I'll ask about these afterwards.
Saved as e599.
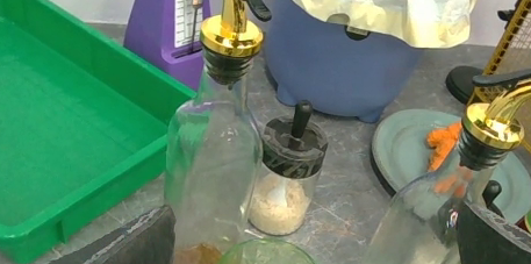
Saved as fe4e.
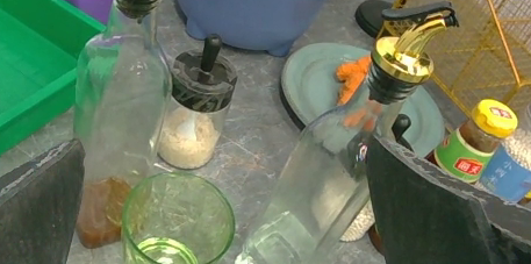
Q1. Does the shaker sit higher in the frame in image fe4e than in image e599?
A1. yes

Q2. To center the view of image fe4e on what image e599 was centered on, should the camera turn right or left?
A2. left

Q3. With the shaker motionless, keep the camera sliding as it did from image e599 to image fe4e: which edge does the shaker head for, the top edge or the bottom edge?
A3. the top edge

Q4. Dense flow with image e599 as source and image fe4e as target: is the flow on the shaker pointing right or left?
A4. left

